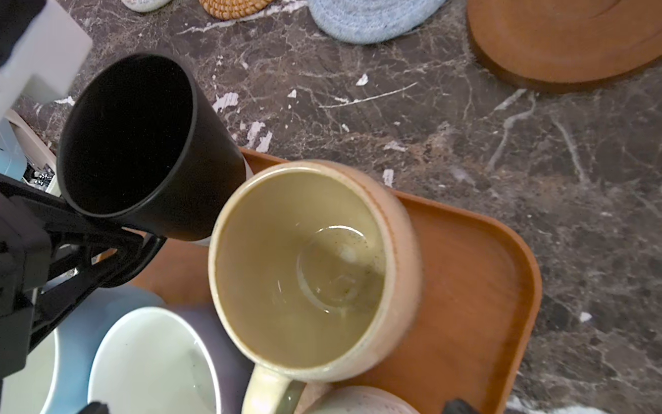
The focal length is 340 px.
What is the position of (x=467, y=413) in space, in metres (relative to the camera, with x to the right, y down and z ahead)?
(0.033, 0.048, 0.089)

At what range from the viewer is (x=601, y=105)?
0.697 feet

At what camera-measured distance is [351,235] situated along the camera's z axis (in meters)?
0.229

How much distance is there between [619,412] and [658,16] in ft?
0.602

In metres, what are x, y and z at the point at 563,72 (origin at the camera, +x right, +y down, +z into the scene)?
(0.120, -0.066, 0.210)

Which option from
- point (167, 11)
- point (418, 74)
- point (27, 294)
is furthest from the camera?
point (167, 11)

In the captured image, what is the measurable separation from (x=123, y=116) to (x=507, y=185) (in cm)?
23.2

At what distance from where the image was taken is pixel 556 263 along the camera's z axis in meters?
0.203

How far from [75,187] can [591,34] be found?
284mm

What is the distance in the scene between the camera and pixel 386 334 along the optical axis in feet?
0.448

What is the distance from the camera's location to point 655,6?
0.677ft

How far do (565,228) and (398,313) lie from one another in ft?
0.397

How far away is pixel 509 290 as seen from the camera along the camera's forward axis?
202mm

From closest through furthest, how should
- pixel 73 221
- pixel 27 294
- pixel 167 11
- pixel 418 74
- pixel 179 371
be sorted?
pixel 27 294, pixel 73 221, pixel 179 371, pixel 418 74, pixel 167 11

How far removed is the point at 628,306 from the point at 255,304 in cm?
18.4

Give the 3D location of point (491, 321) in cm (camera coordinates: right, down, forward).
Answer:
(8.5, 5.9, 20.1)

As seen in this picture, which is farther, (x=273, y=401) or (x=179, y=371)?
(x=179, y=371)

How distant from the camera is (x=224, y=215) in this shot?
0.504ft

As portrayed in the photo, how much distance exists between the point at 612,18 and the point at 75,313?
0.323m

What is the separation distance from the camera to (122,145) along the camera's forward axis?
7.97 inches

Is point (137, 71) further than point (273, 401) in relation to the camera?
Yes

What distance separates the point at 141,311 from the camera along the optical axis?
16.2 centimetres

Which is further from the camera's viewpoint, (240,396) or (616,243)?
(616,243)
